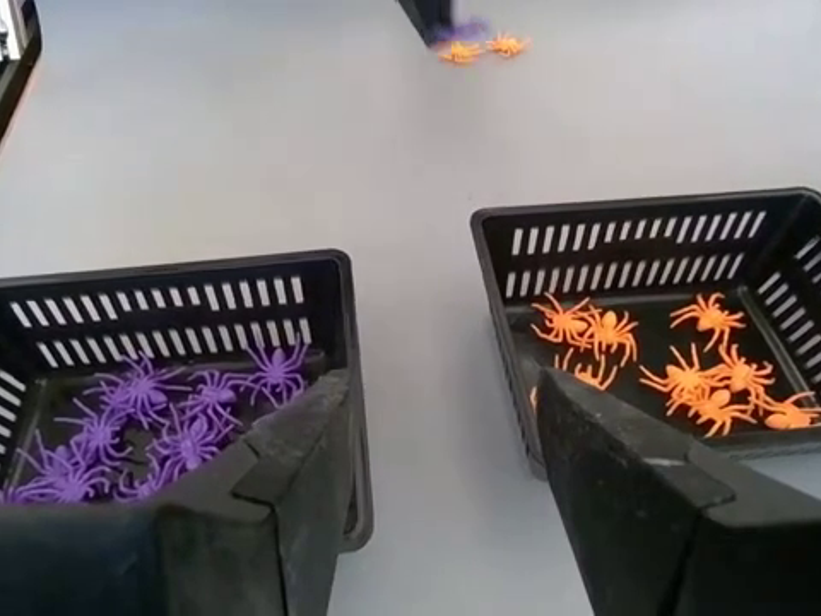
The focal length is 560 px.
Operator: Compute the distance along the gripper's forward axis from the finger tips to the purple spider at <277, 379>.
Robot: ~11.8 cm
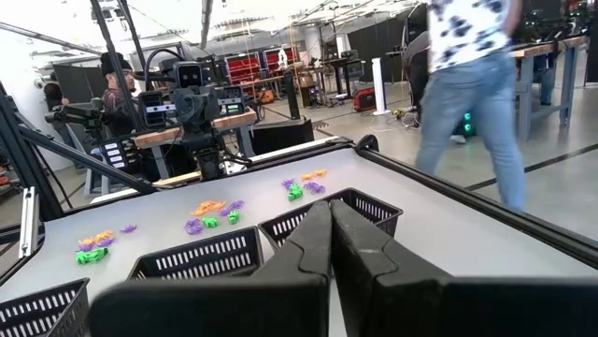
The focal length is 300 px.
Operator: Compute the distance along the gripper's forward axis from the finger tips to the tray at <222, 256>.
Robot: ~23.1 cm
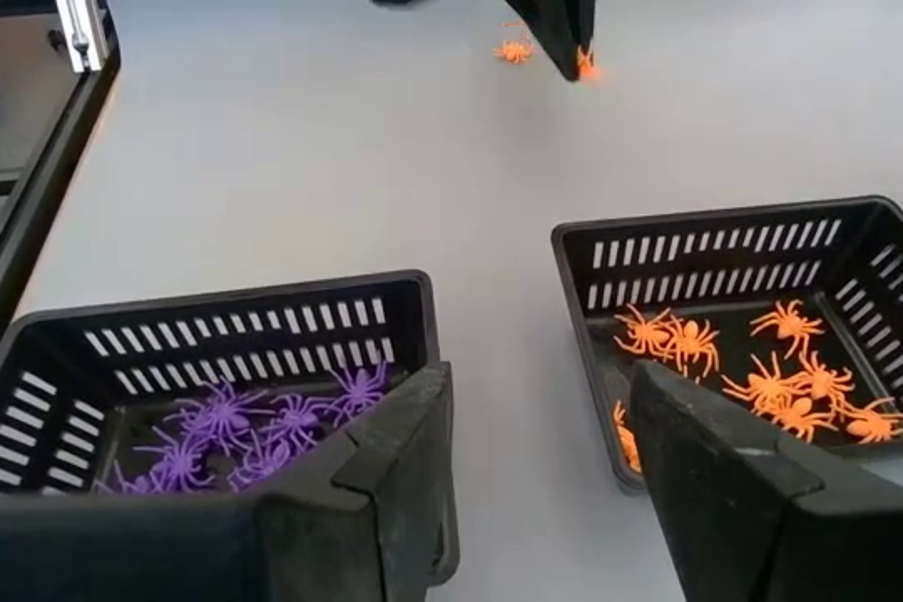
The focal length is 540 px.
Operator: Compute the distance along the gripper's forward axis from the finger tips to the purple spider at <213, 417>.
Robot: ~9.9 cm
